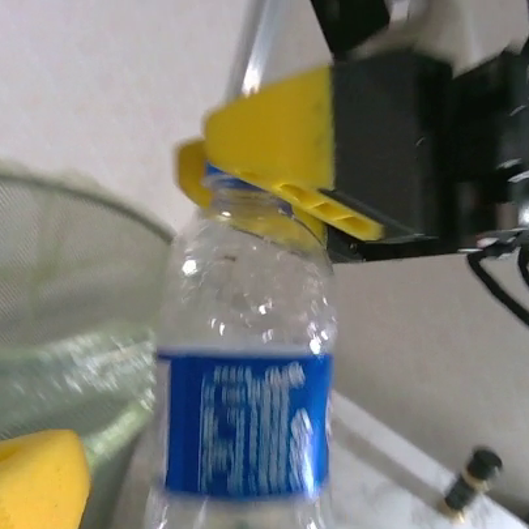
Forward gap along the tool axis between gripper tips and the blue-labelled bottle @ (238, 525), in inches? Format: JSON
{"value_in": 0.9}
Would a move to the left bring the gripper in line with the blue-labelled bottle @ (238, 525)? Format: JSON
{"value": true}
